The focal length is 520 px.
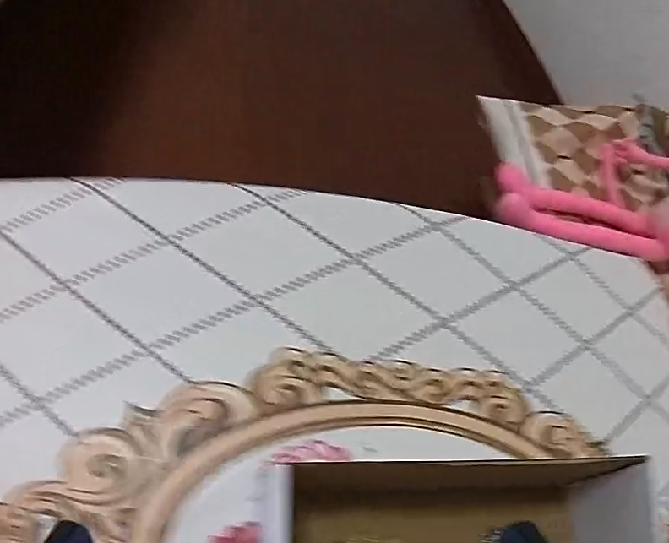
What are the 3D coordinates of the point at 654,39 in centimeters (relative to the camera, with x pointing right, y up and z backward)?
(63.3, 49.7, -81.8)

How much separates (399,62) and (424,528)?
1179mm

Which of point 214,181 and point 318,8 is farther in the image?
point 318,8

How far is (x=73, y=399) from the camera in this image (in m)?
0.225

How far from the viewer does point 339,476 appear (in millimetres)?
191

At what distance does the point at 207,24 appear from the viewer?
113.9 centimetres

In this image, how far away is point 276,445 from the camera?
9.30 inches

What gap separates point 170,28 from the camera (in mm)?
1108

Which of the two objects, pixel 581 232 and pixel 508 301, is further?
pixel 581 232

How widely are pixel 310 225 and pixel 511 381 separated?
148 mm

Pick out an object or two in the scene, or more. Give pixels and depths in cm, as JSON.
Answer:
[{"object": "table", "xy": [121, 278], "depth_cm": 26.5}, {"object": "pink plush toy", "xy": [653, 202], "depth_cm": 74.4}]

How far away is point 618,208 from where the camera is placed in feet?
2.361

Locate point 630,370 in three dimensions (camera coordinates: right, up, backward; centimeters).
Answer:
(20.5, -5.8, -31.1)

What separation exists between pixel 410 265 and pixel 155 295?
14.8 centimetres

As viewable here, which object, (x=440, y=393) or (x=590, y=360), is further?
(x=590, y=360)

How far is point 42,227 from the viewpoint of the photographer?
271 millimetres

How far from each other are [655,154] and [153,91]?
0.943m

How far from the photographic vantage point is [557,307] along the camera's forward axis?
0.321m
